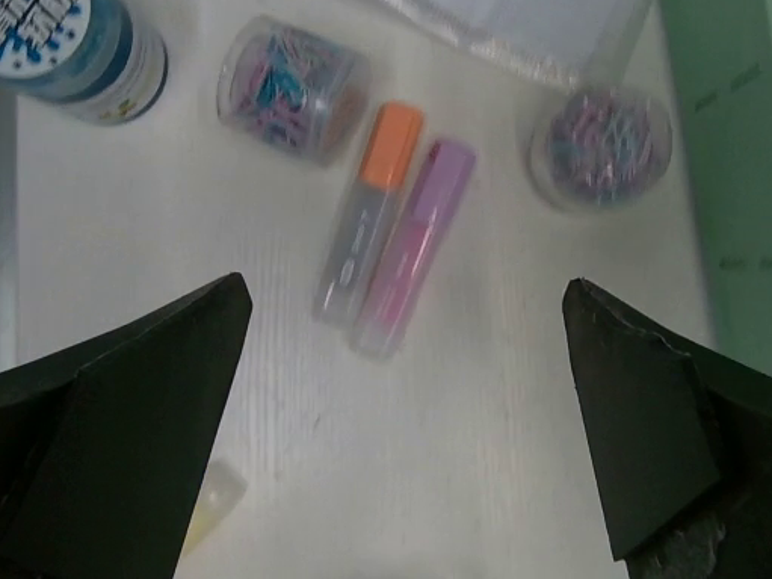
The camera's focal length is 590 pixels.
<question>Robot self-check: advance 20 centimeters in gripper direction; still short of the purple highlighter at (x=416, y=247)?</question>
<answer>No</answer>
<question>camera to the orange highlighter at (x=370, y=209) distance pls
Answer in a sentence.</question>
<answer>The distance from the camera to the orange highlighter at (x=370, y=209) is 30 centimeters.</answer>
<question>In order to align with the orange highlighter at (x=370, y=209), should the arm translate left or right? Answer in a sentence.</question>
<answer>The side of the gripper that the orange highlighter at (x=370, y=209) is on is the left.</answer>
